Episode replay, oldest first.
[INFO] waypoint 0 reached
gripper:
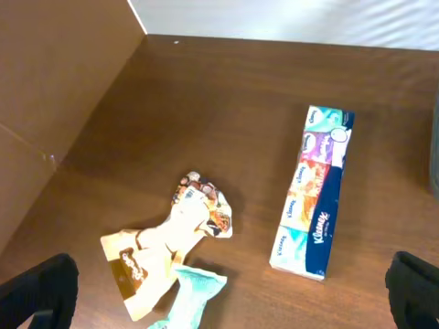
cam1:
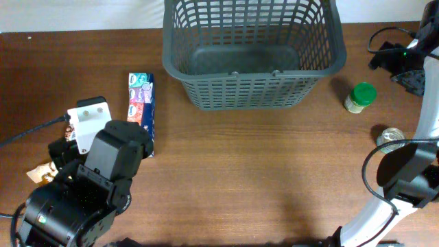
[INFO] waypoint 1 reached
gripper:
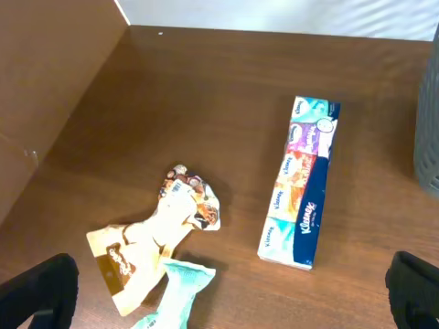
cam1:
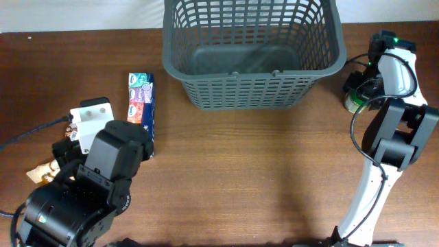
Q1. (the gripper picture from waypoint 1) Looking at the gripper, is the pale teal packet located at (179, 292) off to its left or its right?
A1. Left

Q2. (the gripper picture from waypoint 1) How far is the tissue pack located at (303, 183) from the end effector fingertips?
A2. About 34.4 centimeters

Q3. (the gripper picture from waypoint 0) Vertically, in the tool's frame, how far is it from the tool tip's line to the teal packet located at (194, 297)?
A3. 28.3 centimeters down

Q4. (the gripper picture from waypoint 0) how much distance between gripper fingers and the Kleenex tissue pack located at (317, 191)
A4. About 34.8 centimeters

